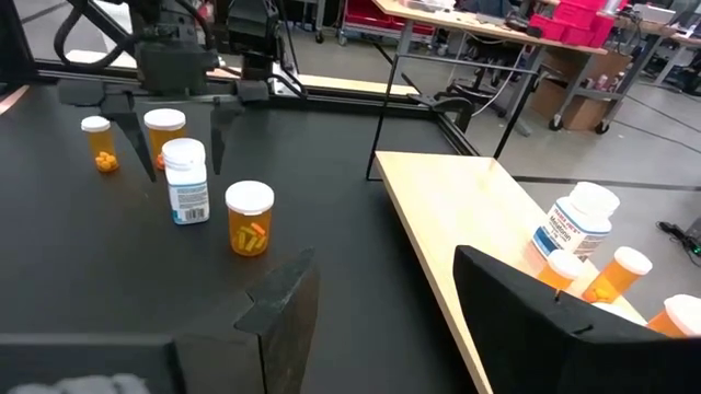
1. Range to the point at x=467, y=45?
about 10.7 ft
2. Range to the point at x=655, y=309?
about 5.3 ft
3. Range to the point at x=618, y=142?
about 10.5 ft
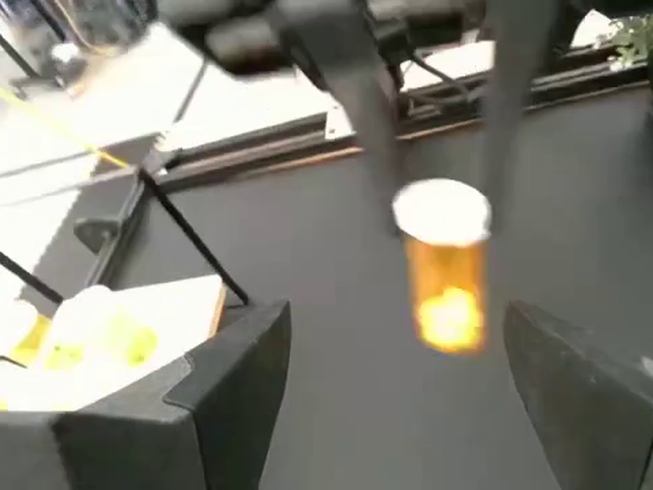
4. Range to the point at x=338, y=169?
about 1.8 ft
5. Range to the point at x=539, y=164?
about 1.5 ft
6. Range to the point at x=270, y=335?
about 0.3 ft
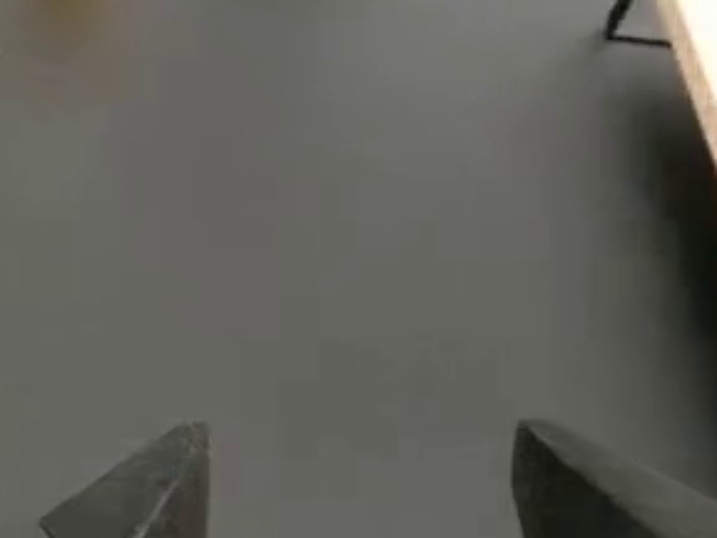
7. Range to the point at x=245, y=53?
about 1.2 ft
8. Range to the point at x=521, y=337?
about 1.0 ft
9. Range to the point at x=309, y=270?
about 1.0 ft
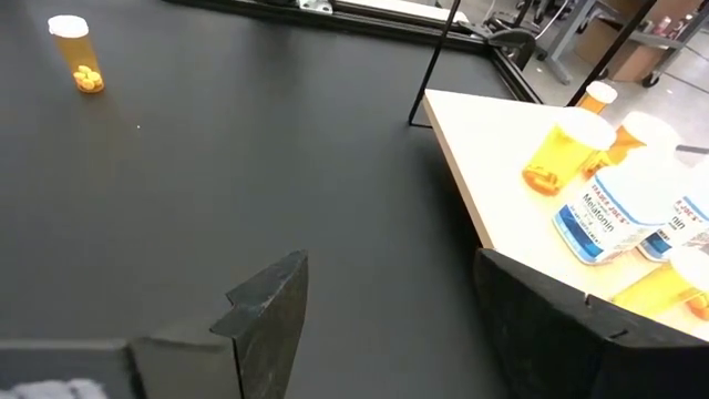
10. Range to the point at x=212, y=264?
about 0.8 ft
11. Range to the point at x=16, y=149?
about 0.9 ft
12. Range to the point at x=67, y=221?
about 0.8 ft
